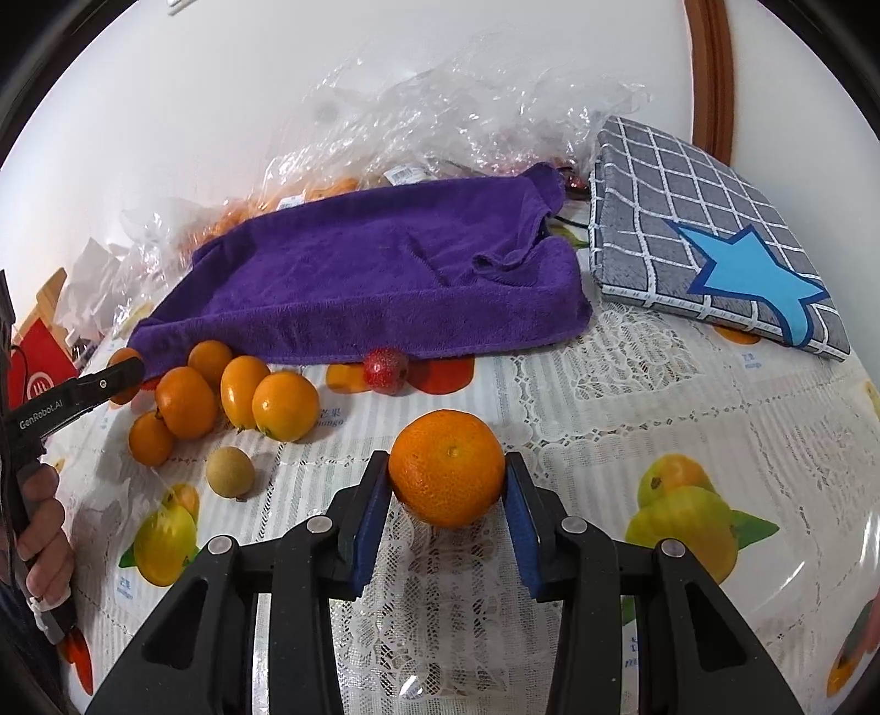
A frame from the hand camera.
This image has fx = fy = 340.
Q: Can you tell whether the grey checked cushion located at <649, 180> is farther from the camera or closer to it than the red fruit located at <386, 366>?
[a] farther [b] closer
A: a
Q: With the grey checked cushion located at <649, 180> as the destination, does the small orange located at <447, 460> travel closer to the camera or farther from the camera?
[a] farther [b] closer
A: a
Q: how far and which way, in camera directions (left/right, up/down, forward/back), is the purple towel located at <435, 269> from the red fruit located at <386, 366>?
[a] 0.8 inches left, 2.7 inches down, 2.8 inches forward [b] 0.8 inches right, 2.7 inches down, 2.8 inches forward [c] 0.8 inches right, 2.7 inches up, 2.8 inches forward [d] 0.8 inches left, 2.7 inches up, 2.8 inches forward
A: c
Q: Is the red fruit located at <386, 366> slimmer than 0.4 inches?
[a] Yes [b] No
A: b
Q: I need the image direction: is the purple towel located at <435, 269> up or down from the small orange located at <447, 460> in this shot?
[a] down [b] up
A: b
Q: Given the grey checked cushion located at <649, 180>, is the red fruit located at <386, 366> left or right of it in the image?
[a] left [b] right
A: a
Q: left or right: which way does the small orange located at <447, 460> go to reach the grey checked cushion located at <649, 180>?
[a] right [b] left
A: a
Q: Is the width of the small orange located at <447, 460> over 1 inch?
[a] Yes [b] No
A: a
